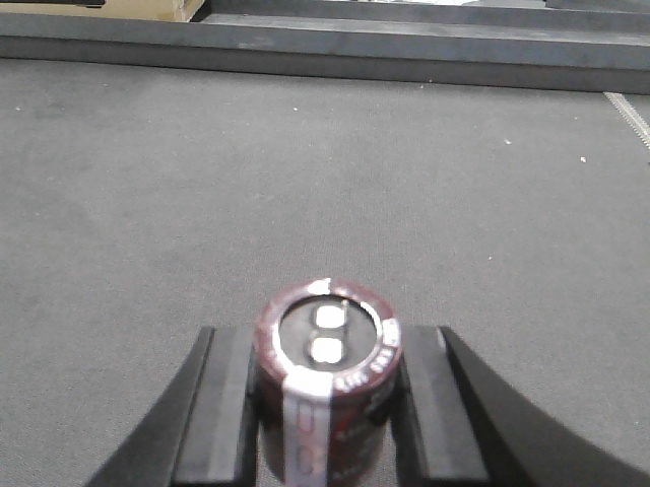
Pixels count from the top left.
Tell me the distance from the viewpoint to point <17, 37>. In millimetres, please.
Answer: 834 millimetres
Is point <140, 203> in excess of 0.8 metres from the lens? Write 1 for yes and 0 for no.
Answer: 0
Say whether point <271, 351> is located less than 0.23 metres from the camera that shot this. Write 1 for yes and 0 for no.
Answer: 1
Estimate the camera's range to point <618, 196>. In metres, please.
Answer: 0.587 metres
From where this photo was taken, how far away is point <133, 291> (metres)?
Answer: 0.471 metres
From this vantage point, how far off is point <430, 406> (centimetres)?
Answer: 8.8 centimetres
